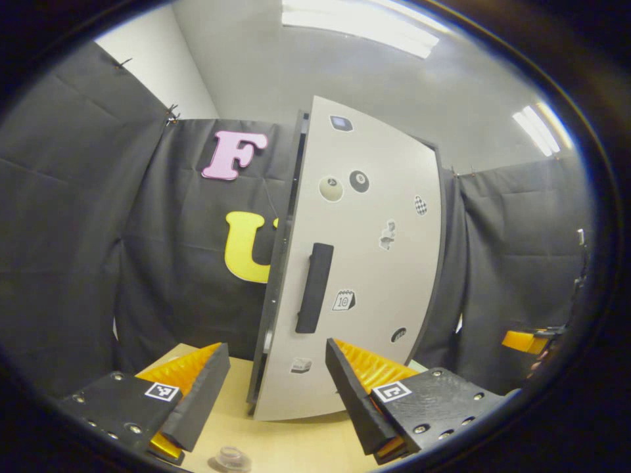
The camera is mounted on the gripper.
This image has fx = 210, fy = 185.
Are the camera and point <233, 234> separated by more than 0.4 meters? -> Yes.
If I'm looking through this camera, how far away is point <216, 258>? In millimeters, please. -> 804 millimeters.
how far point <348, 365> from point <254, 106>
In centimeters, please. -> 293.8 centimeters.
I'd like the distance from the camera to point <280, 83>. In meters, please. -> 1.699 meters.
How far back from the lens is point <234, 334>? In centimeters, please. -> 75.3 centimeters.
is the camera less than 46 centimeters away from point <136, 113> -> No.
